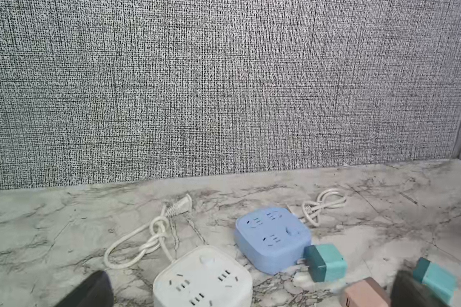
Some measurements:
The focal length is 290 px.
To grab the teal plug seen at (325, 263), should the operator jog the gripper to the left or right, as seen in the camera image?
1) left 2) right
2
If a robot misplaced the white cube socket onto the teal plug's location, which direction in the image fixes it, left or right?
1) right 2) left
2
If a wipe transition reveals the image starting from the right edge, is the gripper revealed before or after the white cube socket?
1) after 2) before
2
